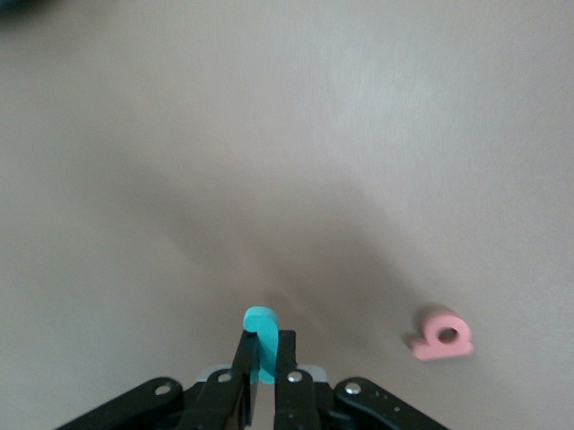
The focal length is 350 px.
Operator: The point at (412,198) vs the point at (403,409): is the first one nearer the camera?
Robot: no
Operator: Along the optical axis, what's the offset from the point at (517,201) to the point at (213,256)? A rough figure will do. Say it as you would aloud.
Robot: three centimetres
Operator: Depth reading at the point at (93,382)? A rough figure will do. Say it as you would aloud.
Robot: twenty-five centimetres
